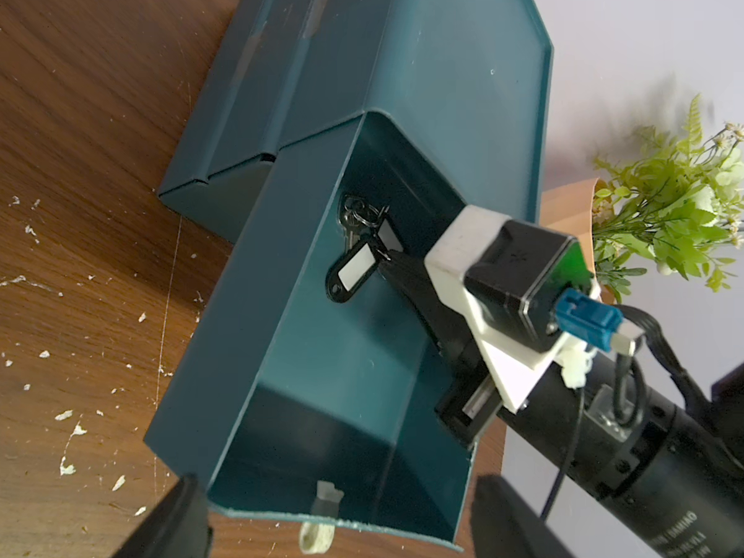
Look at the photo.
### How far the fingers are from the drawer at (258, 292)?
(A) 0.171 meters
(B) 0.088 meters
(B) 0.088 meters

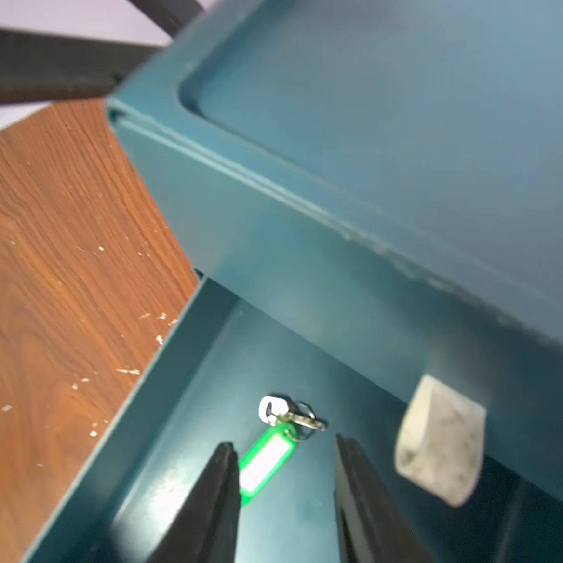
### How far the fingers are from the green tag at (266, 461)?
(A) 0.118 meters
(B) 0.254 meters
(A) 0.118 meters

